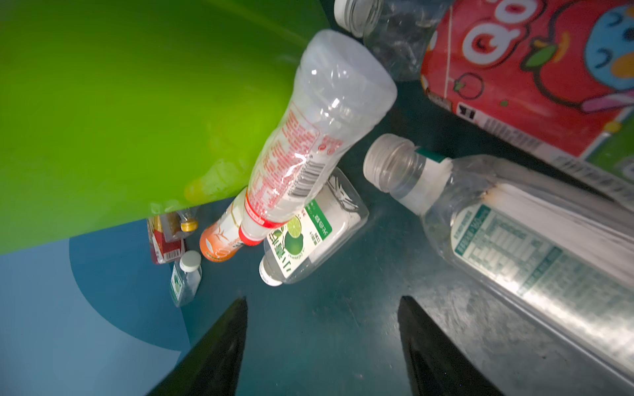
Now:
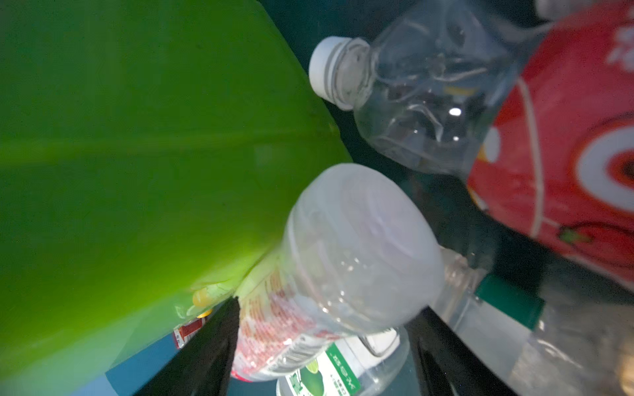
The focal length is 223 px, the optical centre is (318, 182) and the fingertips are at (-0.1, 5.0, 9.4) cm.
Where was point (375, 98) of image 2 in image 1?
[378, 30]
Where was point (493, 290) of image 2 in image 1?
[422, 151]
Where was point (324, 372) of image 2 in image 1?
[305, 232]
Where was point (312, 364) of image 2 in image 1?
[295, 229]
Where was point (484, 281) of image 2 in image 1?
[419, 149]
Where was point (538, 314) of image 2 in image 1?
[443, 159]
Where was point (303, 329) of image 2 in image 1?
[312, 144]
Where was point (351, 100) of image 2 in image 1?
[362, 30]
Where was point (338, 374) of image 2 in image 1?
[316, 229]
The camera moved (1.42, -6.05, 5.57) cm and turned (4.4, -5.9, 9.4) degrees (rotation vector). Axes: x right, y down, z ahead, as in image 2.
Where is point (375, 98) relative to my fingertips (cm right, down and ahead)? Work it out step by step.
In image 1: (378, 30)
Lens distortion: small, but non-square pixels can throw off triangulation
Depth by eye ~ 9.5 cm
Right of the camera ~ 2.4 cm
Down from the camera ~ -3.4 cm
From the fingertips = (right, down, depth) - fingertips = (2.4, -3.4, 9.5) - (-0.1, 5.0, 9.4) = (2.5, -8.4, 0.1) cm
Would closing now pinch that exact spot? no
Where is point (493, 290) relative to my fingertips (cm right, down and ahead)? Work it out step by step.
In image 1: (422, 151)
Lens distortion: small
With the camera's turn undone = (422, 151) rotated by (-4.4, 5.9, -9.4) degrees = (445, 148)
Disparity in y = 148 - 290 = -142 px
Pixels from centre = 148 - 182 = -34 px
Depth = (focal length * move down - pixels from centre * move ahead) / disparity = (223 * (-6.05) - (-34) * 5.57) / (-142) = (-1349.15 - (-189.38)) / (-142) = -1159.77 / (-142) = 8.2 cm
Right of the camera ~ 6.4 cm
Down from the camera ~ 3.7 cm
From the fingertips = (right, down, depth) - fingertips = (6.4, 3.7, 8.2) - (-0.1, 5.0, 9.4) = (6.5, -1.3, -1.2) cm
Would closing now pinch that exact spot? no
